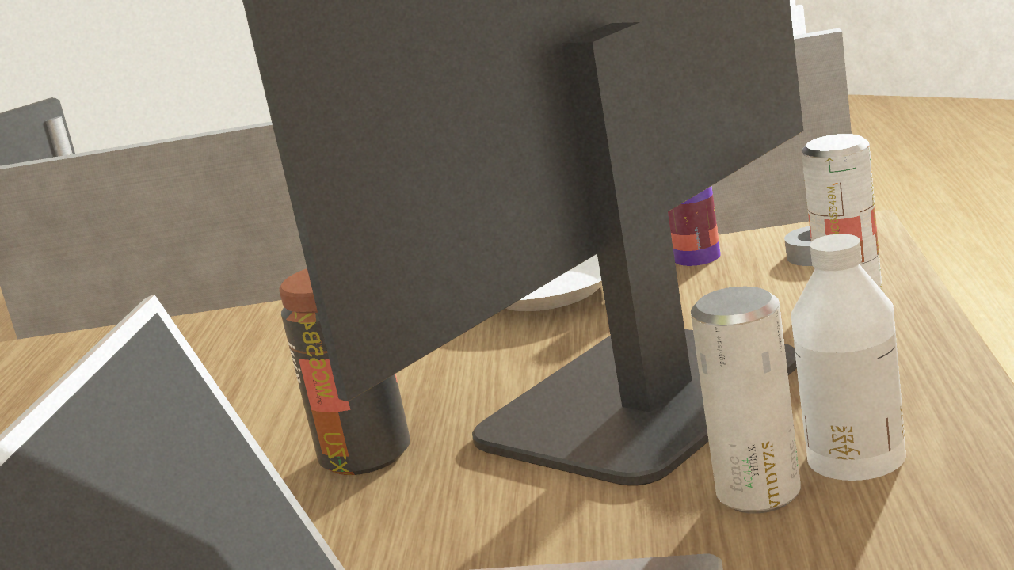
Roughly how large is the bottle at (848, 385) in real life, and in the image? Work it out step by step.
Actual size ~ 15.7 cm
Edges: (834, 234), (858, 480)
Size in the image = sqrt((858 - 834)**2 + (480 - 234)**2) = 247 px
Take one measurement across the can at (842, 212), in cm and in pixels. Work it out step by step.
Actual size ~ 5.1 cm
Edges: (809, 216), (874, 210)
Size in the image = sqrt((874 - 809)**2 + (216 - 210)**2) = 65 px
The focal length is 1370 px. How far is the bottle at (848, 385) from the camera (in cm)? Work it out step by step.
Depth = focal length * actual size / size in the image = 1370 * 15.7 / 247 = 87.1 cm
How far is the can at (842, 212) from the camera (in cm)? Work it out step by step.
Depth = focal length * actual size / size in the image = 1370 * 5.1 / 65 = 107.5 cm
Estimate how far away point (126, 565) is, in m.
0.66
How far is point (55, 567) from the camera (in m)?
0.62
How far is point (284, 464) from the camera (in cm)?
103.1
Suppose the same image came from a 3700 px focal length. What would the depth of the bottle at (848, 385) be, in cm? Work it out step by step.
Depth = focal length * actual size / size in the image = 3700 * 15.7 / 247 = 235.2 cm
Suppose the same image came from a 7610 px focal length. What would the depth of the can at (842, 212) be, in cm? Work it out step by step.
Depth = focal length * actual size / size in the image = 7610 * 5.1 / 65 = 597.1 cm
